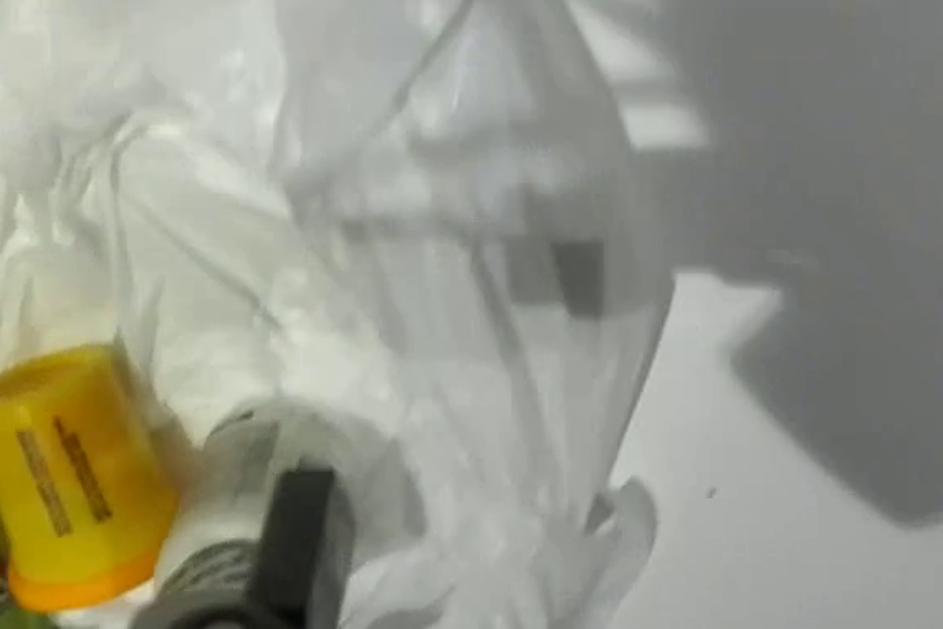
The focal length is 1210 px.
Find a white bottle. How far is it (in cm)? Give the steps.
Position in the image: (273, 441)
Edge pixels: (157, 589), (312, 412)
Span in pixels = √((312 − 157)² + (589 − 412)²) = 235 px
Actual span ≈ 6.1 cm
Distance from the camera = focal length × actual span ÷ span in pixels = 1210 × 6.1 ÷ 235 = 31.4 cm
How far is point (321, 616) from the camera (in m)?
0.14
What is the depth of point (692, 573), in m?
0.36
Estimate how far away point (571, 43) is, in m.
0.28
